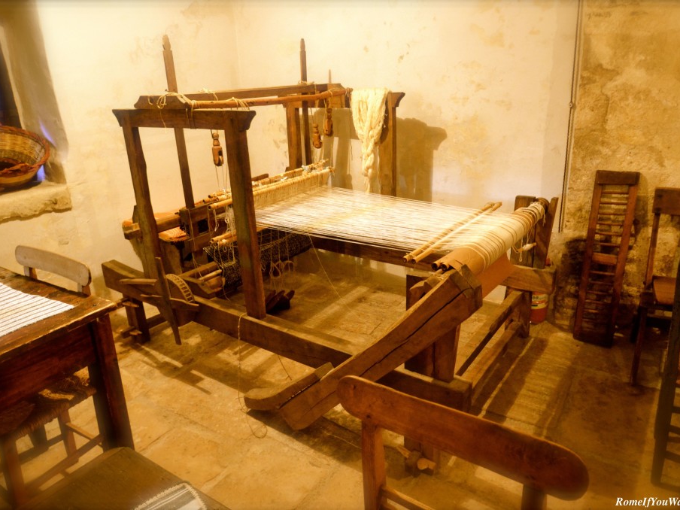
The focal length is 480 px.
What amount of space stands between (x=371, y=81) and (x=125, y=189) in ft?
7.05

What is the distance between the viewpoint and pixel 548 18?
3.03m

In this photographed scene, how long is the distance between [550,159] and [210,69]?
3.01 m

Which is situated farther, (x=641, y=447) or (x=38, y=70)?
(x=38, y=70)

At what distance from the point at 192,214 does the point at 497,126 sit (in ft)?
7.09

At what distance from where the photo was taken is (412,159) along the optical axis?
3.83m

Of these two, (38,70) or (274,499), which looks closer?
(274,499)

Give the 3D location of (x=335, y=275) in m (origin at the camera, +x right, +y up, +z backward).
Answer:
(-0.04, -0.19, -4.53)

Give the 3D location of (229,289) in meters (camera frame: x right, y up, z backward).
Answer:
(-0.86, -0.27, -3.78)

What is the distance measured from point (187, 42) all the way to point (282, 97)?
182 cm

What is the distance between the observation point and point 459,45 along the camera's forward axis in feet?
11.1

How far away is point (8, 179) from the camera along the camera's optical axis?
3.30m

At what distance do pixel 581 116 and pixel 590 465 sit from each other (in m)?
2.01

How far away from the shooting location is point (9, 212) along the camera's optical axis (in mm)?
3288

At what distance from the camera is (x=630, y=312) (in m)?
3.24

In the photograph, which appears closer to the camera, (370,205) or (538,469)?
(538,469)

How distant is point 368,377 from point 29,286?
1.42m

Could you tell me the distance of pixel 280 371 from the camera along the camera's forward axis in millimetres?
3091

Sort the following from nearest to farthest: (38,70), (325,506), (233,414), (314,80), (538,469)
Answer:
(538,469) < (325,506) < (233,414) < (38,70) < (314,80)

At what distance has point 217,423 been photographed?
265 centimetres

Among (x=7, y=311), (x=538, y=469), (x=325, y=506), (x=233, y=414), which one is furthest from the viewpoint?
(x=233, y=414)

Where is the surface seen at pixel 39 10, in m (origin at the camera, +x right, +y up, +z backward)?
(-1.97, 1.60, -3.21)

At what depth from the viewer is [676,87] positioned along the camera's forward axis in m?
2.70
